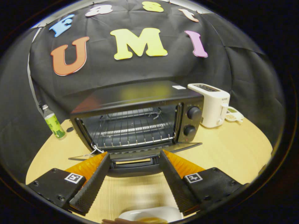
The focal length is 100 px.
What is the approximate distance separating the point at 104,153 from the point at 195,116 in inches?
8.48

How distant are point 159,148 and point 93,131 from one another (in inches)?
8.26

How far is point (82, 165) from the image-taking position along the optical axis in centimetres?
8.3

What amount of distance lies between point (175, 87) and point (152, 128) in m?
0.186

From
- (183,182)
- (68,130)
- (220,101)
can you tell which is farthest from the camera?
(68,130)

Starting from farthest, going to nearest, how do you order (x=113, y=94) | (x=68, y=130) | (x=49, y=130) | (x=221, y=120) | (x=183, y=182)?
(x=49, y=130) > (x=68, y=130) > (x=221, y=120) > (x=113, y=94) > (x=183, y=182)

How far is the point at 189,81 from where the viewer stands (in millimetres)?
643

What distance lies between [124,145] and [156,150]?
100mm

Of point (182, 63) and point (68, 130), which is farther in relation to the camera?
point (182, 63)

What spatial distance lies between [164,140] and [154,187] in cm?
16.3

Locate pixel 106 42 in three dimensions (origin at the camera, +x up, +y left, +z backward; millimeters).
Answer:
(509, 245, -451)

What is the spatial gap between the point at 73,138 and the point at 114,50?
0.615 m

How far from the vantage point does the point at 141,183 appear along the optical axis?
193mm

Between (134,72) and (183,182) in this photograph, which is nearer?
(183,182)

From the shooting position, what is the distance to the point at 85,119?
0.223 metres

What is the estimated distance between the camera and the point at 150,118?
16.84 inches

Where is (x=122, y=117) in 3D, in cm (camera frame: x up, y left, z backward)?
(-3.0, 11.9, -44.8)

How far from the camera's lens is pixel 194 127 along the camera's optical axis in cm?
26.6

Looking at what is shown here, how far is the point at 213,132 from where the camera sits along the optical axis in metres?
0.360

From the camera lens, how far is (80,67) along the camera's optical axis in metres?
0.463

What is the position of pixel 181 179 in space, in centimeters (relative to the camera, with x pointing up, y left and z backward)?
(-7.0, -3.2, -6.9)

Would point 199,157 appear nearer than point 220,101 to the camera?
Yes

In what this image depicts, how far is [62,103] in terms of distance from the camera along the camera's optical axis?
511 millimetres
